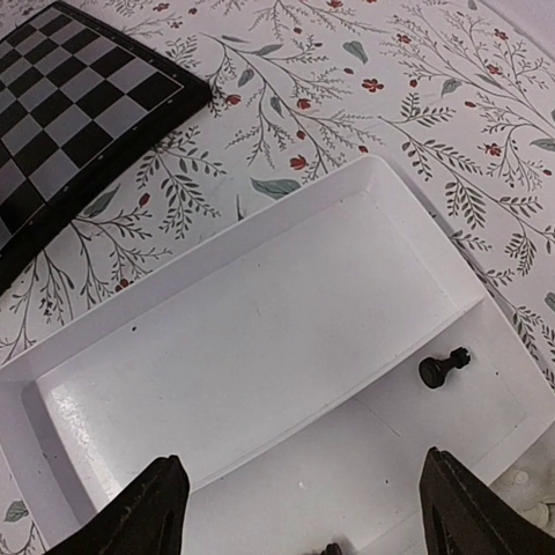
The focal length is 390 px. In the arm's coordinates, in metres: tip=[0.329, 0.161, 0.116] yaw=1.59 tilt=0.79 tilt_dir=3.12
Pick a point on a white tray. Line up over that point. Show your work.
White tray: pixel (246, 338)
Spot straight below the gripper: (292, 445)
Gap right in the image ~ -0.024 m
Gap up in the image ~ 0.058 m
Image right, in the arm's axes = (cos(yaw), sin(yaw)) = (cos(1.59), sin(1.59)) = (-0.019, 1.000)
Image up, in the arm's axes = (-sin(yaw), cos(yaw)) = (-1.000, -0.019)
Move = gap right * image right + gap up * image up = -0.024 * (-0.019, 1.000) + 0.058 * (-1.000, -0.019) = (-0.058, -0.025) m
Goal = tip + move = (0.329, 0.161) + (-0.058, -0.025) = (0.271, 0.136) m
Distance to move = sqrt((-0.058)**2 + (-0.025)**2) = 0.063 m
Already lined up (within 0.02 m)? 0.063 >= 0.02, so no
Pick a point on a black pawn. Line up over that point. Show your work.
Black pawn: pixel (431, 369)
Spot straight below the gripper: (292, 445)
Gap right in the image ~ 0.075 m
Gap up in the image ~ 0.037 m
Image right, in the arm's axes = (cos(yaw), sin(yaw)) = (cos(1.59), sin(1.59)) = (-0.019, 1.000)
Image up, in the arm's axes = (-sin(yaw), cos(yaw)) = (-1.000, -0.019)
Move = gap right * image right + gap up * image up = 0.075 * (-0.019, 1.000) + 0.037 * (-1.000, -0.019) = (-0.038, 0.074) m
Goal = tip + move = (0.329, 0.161) + (-0.038, 0.074) = (0.291, 0.235) m
Distance to move = sqrt((-0.038)**2 + 0.074**2) = 0.083 m
Already lined up (within 0.02 m)? 0.083 >= 0.02, so no
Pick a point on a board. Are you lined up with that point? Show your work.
Board: pixel (52, 115)
Spot straight below the gripper: (292, 445)
Gap right in the image ~ -0.185 m
Gap up in the image ~ 0.224 m
Image right, in the arm's axes = (cos(yaw), sin(yaw)) = (cos(1.59), sin(1.59)) = (-0.019, 1.000)
Image up, in the arm's axes = (-sin(yaw), cos(yaw)) = (-1.000, -0.019)
Move = gap right * image right + gap up * image up = -0.185 * (-0.019, 1.000) + 0.224 * (-1.000, -0.019) = (-0.220, -0.189) m
Goal = tip + move = (0.329, 0.161) + (-0.220, -0.189) = (0.109, -0.028) m
Distance to move = sqrt((-0.220)**2 + (-0.189)**2) = 0.290 m
Lined up (within 0.02 m)? 0.290 >= 0.02, so no
